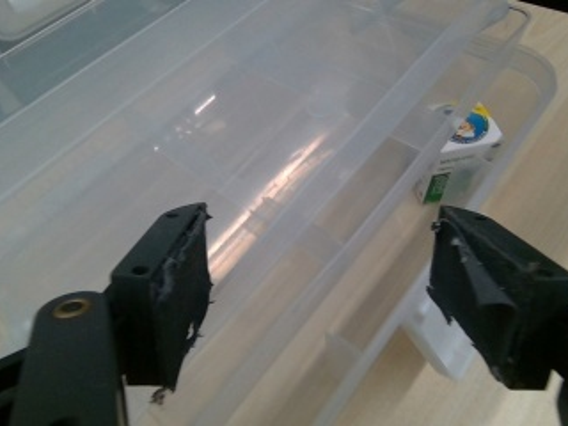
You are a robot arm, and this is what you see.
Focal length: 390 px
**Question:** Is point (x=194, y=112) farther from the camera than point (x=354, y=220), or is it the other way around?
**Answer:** point (x=194, y=112)

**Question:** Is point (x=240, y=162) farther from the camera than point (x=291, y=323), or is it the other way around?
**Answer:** point (x=240, y=162)

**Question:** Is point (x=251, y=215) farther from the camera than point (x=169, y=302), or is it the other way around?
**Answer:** point (x=251, y=215)

